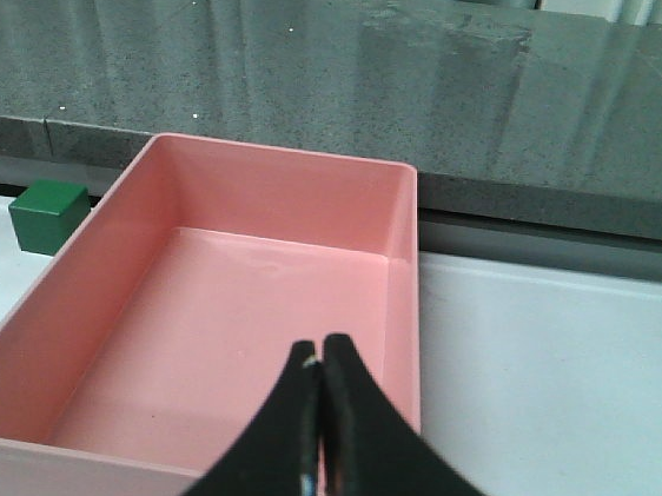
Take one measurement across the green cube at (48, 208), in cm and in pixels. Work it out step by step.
Physical span: about 6.8 cm
Edges: (19, 244), (69, 184)
Span in pixels = sqrt((69 - 19)^2 + (244 - 184)^2) = 78 px
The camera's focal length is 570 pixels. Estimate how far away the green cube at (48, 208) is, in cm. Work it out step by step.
Distance from the camera = focal length * physical span / span in pixels = 570 * 6.8 / 78 = 49.7 cm
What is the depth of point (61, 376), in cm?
38.6
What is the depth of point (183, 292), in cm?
49.2
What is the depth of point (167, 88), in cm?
62.3
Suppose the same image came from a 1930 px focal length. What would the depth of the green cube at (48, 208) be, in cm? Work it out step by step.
Distance from the camera = focal length * physical span / span in pixels = 1930 * 6.8 / 78 = 168.3 cm
